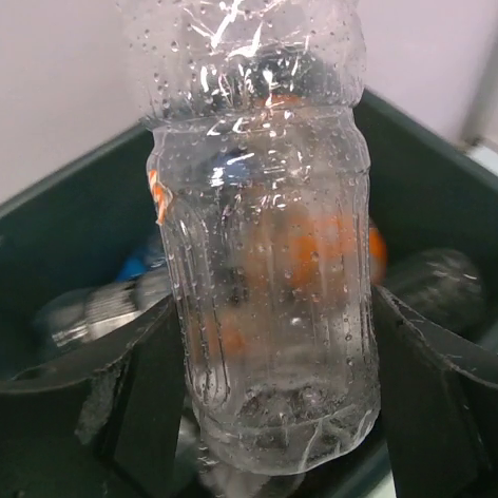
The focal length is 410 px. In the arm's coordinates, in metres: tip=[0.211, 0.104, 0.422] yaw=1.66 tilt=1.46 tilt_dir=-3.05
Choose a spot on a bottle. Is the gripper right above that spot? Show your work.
Bottle: at (248, 78)
Where the gripper would land: (283, 297)
Gap right in the picture ~ -0.004 m
Gap up in the picture ~ 0.033 m
Picture right, in the arm's axes = (cos(yaw), sin(yaw)) = (cos(1.66), sin(1.66)) = (-0.089, 0.996)
Picture up, in the arm's axes = (-sin(yaw), cos(yaw)) = (-0.996, -0.089)
Move = gap right * picture right + gap up * picture up = -0.004 * (-0.089, 0.996) + 0.033 * (-0.996, -0.089) = (-0.033, -0.007) m
New position = tip + move = (0.211, 0.104) + (-0.033, -0.007) = (0.178, 0.097) m
Length of the move = sqrt((-0.033)**2 + (-0.007)**2) = 0.034 m
Lined up (within 0.02 m)? 0.034 >= 0.02, so no
